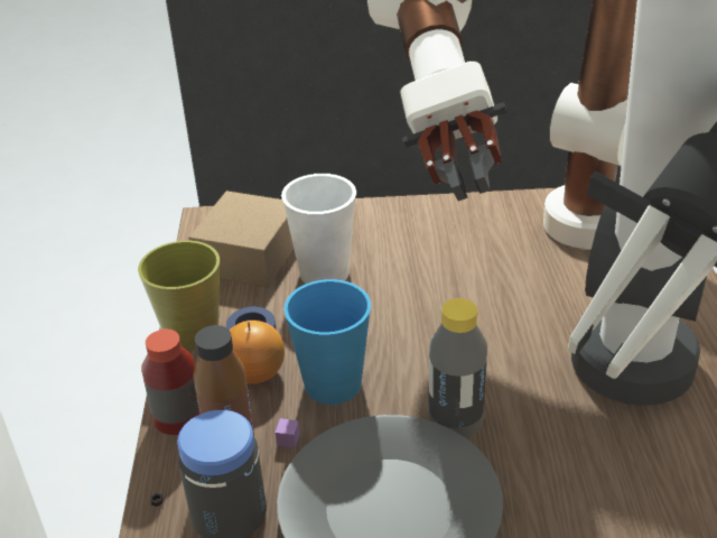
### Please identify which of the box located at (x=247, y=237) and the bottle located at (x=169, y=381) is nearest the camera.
Checking the box located at (x=247, y=237) against the bottle located at (x=169, y=381), the one with less depth is the bottle.

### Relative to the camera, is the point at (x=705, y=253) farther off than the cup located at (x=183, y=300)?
No.

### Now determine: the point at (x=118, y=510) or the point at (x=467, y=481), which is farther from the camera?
Of the point at (x=118, y=510) and the point at (x=467, y=481), the more remote from the camera is the point at (x=118, y=510).

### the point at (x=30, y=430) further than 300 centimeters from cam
No.

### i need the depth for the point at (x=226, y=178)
Relative to the camera, the point at (x=226, y=178) sits at a depth of 135.3 centimeters.

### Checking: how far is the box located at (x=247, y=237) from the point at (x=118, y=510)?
Taking depth into account, the box located at (x=247, y=237) and the point at (x=118, y=510) are 98.3 centimeters apart.

